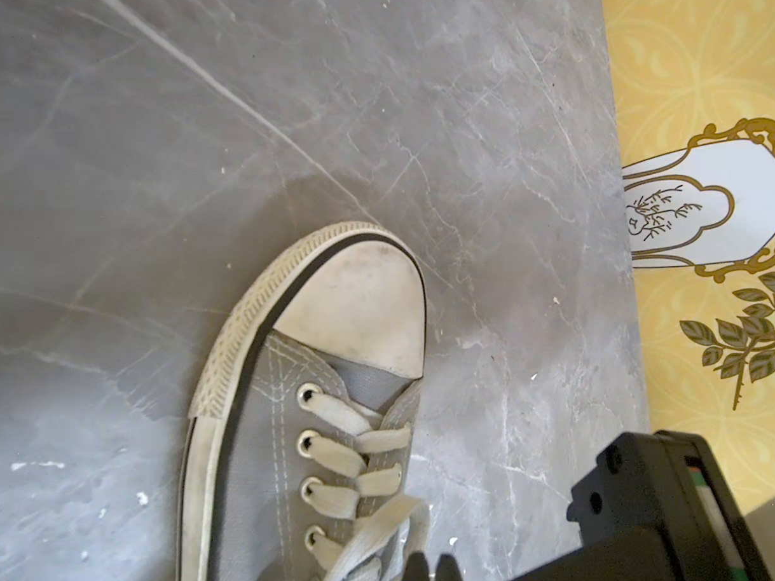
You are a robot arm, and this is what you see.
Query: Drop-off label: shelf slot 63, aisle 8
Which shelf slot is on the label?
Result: The label gives shelf slot 63.
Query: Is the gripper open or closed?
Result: It's not possible to tell, because the gripper's jaws can't be clearly seen.
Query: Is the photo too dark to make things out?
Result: No, the scene is lit well enough to see things clearly.
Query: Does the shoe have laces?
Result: Yes, it does.
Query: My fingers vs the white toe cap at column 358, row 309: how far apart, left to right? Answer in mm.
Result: 25 mm to the left.
